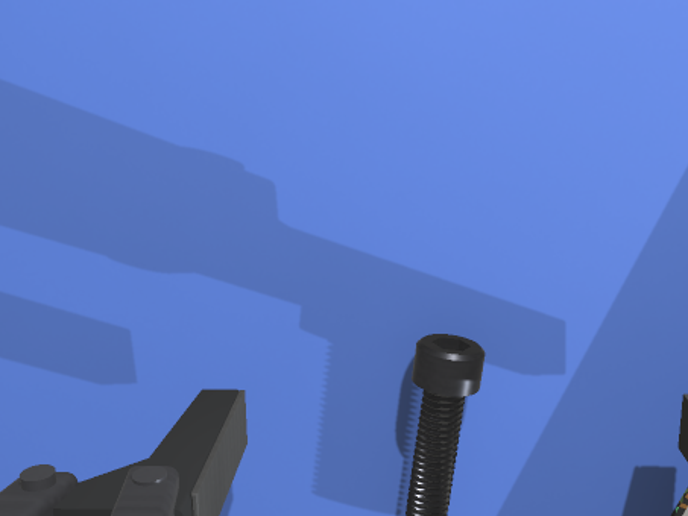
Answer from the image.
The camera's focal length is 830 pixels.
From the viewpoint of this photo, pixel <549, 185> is 5.8 inches away.
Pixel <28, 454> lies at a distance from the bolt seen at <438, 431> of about 3.1 inches.
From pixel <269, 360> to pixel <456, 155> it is 2.0 inches.
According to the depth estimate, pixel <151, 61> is 5.7 inches from the camera.
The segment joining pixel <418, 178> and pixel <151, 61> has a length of 2.0 inches.
